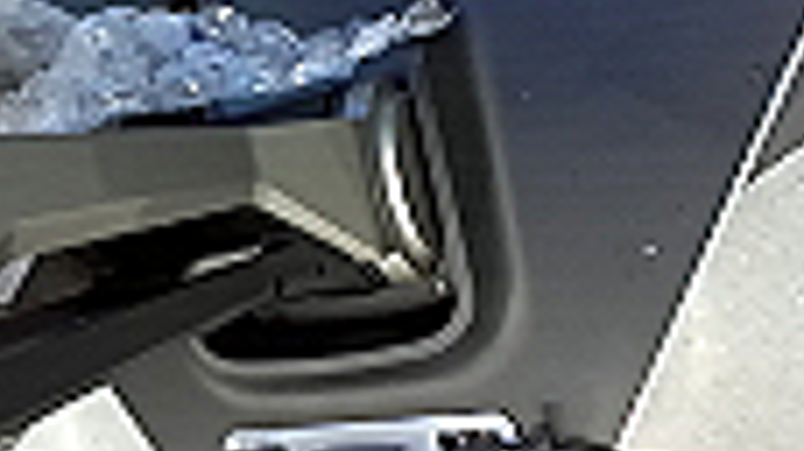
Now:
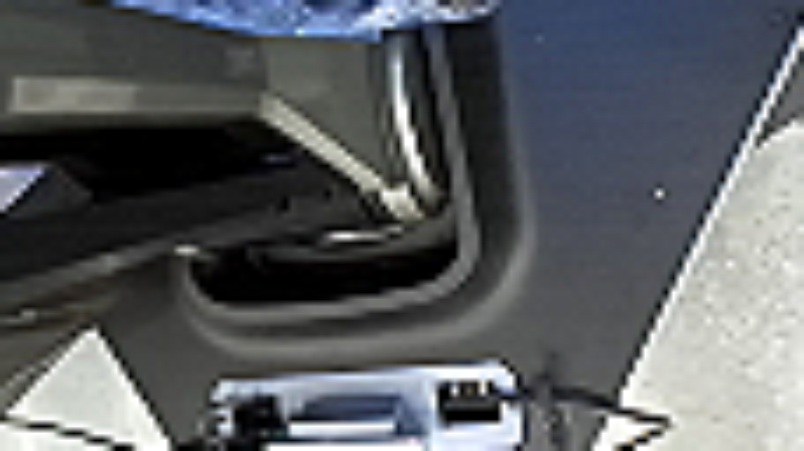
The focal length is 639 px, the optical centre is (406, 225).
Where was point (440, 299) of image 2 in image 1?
[436, 355]
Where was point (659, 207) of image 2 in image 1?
[651, 263]
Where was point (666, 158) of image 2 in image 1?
[655, 213]
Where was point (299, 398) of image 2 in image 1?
[307, 449]
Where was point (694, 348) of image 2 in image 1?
[699, 372]
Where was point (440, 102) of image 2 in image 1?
[431, 165]
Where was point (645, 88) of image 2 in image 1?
[630, 143]
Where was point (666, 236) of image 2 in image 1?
[657, 287]
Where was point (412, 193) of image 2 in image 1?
[405, 257]
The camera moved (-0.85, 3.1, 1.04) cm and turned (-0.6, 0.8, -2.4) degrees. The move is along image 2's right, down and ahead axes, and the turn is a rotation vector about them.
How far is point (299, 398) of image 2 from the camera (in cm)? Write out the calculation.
Same point in image 1: (307, 449)
Lens distortion: small
With the camera's turn undone = (307, 449) rotated by (0.6, -0.8, 2.4) degrees = (289, 438)
Parallax in y = 438 - 398 = 40 px
Pixels from centre = 438 - 225 = 213 px
Depth = (focal length × move down - pixels from centre × move ahead) / parallax = (639 × 3.1 - 213 × 1.04) / 40 = (1980.9 - 221.52) / 40 = 1759.38 / 40 = 44.0 cm
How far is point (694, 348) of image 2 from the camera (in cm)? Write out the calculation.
Same point in image 1: (699, 372)
Lens distortion: small
With the camera's turn undone = (699, 372) rotated by (0.6, -0.8, 2.4) degrees = (681, 376)
Parallax in y = 376 - 348 = 28 px
Pixels from centre = 376 - 225 = 151 px
Depth = (focal length × move down - pixels from centre × move ahead) / parallax = (639 × 3.1 - 151 × 1.04) / 28 = (1980.9 - 157.04) / 28 = 1823.86 / 28 = 65.1 cm
